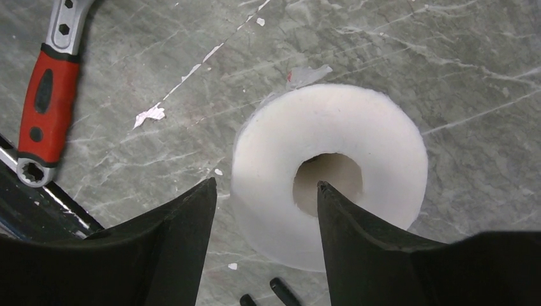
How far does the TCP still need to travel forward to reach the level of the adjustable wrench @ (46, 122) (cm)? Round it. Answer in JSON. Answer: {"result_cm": 10}
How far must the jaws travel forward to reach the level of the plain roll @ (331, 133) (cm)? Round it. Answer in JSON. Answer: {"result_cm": 2}
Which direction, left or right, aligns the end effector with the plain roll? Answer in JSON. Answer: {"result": "right"}
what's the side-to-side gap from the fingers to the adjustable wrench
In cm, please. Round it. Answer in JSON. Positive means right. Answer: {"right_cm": -20}
